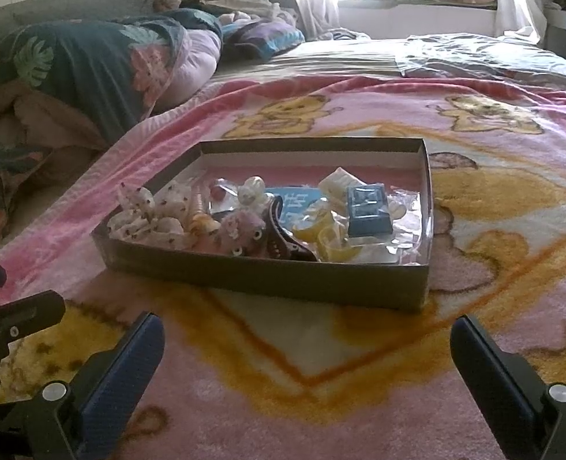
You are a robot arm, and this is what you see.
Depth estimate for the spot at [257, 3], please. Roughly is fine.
Looks like 214 cm.
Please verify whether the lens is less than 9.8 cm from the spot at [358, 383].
no
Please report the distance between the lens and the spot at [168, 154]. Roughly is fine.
Maybe 57 cm.
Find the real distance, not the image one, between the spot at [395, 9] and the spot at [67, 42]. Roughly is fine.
Estimated: 264 cm.
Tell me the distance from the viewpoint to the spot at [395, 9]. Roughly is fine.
I'd estimate 232 cm.
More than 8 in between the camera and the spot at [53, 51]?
yes
